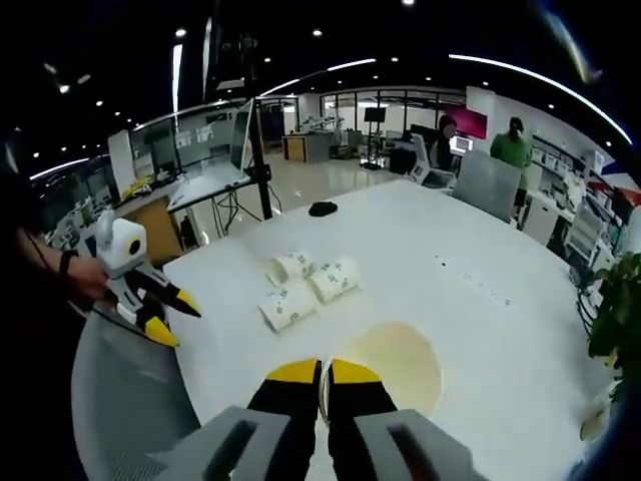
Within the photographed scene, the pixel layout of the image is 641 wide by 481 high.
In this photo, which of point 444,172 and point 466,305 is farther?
point 444,172

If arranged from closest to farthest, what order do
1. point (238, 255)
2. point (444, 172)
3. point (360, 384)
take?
point (360, 384)
point (238, 255)
point (444, 172)

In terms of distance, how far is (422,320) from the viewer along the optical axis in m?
0.345

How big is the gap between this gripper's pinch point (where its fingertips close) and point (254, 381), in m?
0.221

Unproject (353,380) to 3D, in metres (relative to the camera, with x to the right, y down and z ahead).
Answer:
(0.015, 0.060, 0.087)

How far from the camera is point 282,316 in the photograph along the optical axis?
31.9 cm

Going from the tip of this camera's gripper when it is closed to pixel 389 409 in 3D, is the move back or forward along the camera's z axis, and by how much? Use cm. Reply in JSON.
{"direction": "back", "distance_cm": 6.6}

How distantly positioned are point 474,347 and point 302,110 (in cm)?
639.8

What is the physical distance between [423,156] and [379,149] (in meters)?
2.903

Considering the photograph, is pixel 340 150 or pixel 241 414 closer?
pixel 241 414

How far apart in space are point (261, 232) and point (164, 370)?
1.510 feet

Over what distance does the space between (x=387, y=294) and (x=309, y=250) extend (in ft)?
0.737

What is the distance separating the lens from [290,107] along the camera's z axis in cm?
496.2

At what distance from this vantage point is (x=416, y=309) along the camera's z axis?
1.203 ft

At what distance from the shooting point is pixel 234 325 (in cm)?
34.7

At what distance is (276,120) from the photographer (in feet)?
16.326

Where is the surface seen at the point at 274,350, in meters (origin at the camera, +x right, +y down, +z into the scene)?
(-0.076, 0.154, 0.309)

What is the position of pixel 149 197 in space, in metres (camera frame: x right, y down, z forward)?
(-1.448, -0.477, 1.283)

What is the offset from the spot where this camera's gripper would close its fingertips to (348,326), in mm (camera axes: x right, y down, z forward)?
(33, 68, 219)

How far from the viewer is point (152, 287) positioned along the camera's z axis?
24.9 cm

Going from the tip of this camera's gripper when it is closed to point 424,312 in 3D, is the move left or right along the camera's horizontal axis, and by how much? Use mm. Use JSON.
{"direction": "right", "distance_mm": 184}

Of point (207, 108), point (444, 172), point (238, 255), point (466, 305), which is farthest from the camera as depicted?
point (207, 108)

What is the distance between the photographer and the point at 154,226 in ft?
4.535

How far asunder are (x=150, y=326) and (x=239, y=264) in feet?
0.999

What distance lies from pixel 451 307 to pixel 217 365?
17.56 inches

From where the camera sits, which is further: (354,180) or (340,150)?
(340,150)

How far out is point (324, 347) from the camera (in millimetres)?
315
